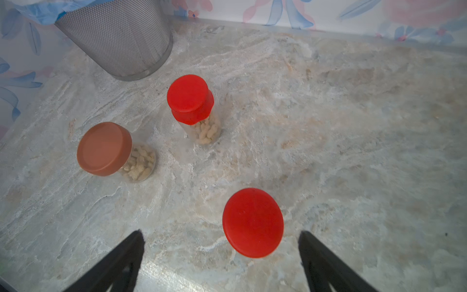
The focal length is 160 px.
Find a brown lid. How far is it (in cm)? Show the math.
Pixel: (104, 147)
Edges: (82, 137), (126, 160)
Apparent size = √((126 − 82)² + (160 − 137)²) = 50 px
True size ≈ 8.5 cm
Depth = focal length × true size ÷ apparent size = 160 × 8.5 ÷ 50 = 27.2 cm
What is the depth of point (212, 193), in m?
0.321
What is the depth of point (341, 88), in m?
0.355
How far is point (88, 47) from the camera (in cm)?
35.7
